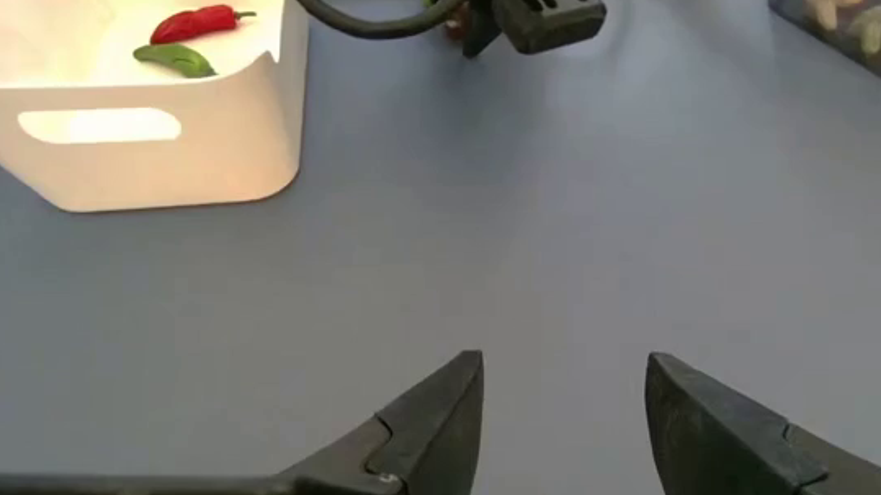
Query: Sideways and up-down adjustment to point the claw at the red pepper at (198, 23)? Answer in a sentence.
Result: Aiming the tool tip at the red pepper at (198, 23) without moving forward requires 21.5 cm left and 9.3 cm up.
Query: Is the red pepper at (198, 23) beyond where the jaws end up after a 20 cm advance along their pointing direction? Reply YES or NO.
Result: YES.
